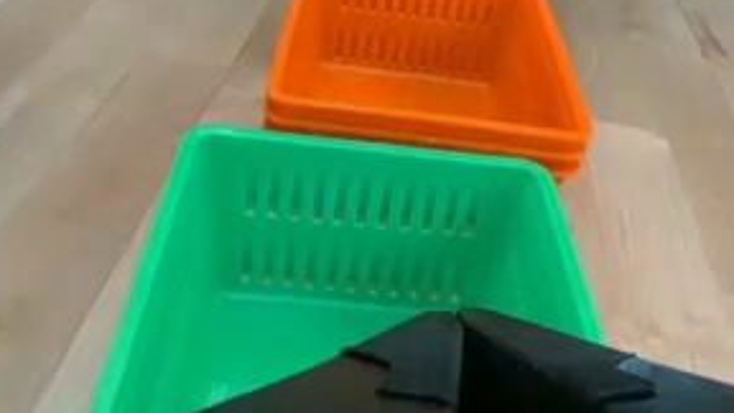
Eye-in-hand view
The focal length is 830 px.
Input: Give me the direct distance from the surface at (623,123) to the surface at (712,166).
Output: 5.5 cm
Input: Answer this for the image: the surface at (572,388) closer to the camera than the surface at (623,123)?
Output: yes
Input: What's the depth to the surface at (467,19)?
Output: 42.4 cm
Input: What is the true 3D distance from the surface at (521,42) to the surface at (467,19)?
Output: 4.0 cm
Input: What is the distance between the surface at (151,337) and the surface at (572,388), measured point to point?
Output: 16.2 cm
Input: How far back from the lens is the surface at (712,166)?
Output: 43.5 cm
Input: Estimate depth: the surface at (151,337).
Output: 20.8 cm
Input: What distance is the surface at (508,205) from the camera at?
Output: 27.8 cm
